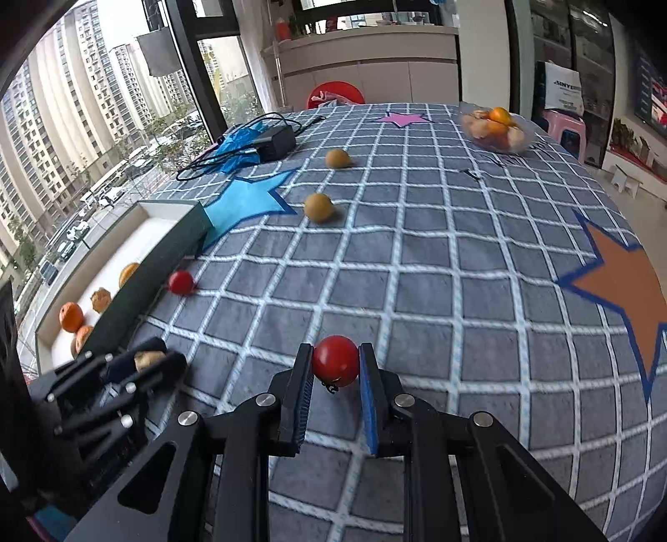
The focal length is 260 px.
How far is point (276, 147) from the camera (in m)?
0.33
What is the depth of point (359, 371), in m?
0.11
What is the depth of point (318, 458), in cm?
10.6
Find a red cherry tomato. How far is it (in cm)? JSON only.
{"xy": [336, 361], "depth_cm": 10.7}
